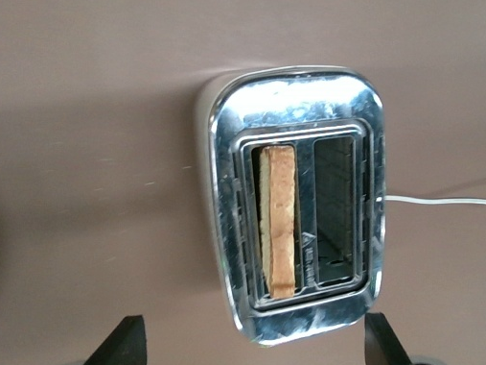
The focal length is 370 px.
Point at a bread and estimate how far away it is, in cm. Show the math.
Location: (280, 222)
Edges: (277, 145), (277, 299)
Size in pixels = 299 − 145 = 154 px
Actual size ≈ 12.6 cm
Distance = focal length × actual size ÷ size in pixels = 370 × 12.6 ÷ 154 = 30.3 cm
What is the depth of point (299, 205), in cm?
31.5
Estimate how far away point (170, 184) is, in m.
0.46
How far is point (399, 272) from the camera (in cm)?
59.7
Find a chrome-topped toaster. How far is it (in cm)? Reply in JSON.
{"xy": [297, 110], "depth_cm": 29.0}
